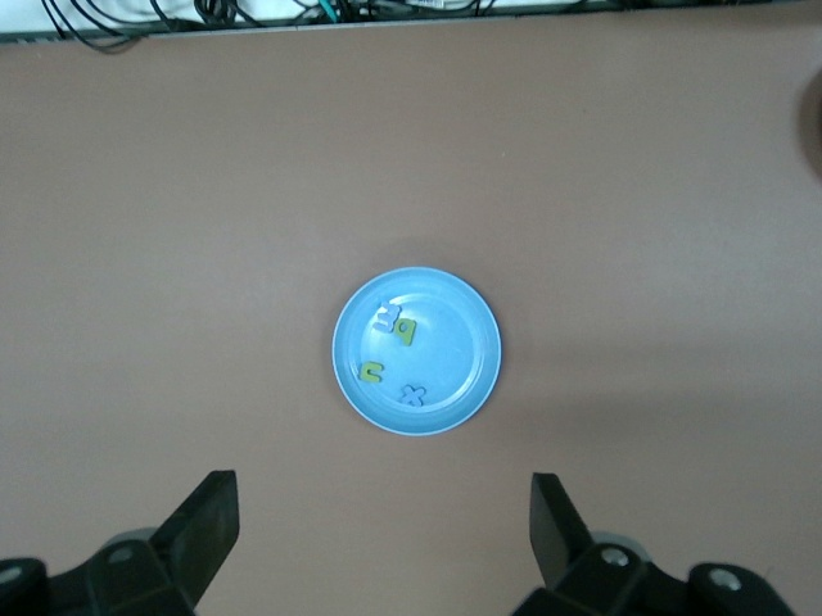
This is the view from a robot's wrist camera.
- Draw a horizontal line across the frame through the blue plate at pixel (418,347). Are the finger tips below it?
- yes
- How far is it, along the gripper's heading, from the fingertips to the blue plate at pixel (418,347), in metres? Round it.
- 0.45 m
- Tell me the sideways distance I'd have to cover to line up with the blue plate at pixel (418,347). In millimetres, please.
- right: 13 mm
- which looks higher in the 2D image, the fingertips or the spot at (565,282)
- the spot at (565,282)
